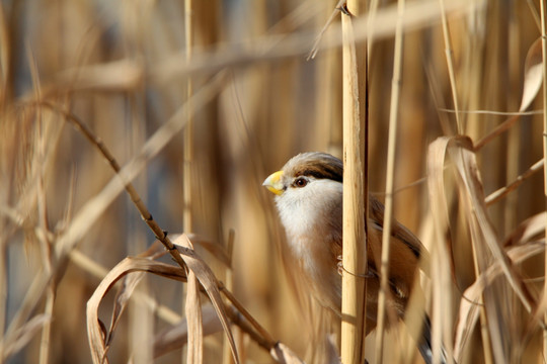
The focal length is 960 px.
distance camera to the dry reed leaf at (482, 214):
35.3 cm
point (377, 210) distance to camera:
41.6 cm
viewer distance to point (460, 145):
36.6 cm
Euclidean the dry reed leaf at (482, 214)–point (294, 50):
10.2 cm
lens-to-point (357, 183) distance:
34.3 cm
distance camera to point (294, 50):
30.2 cm
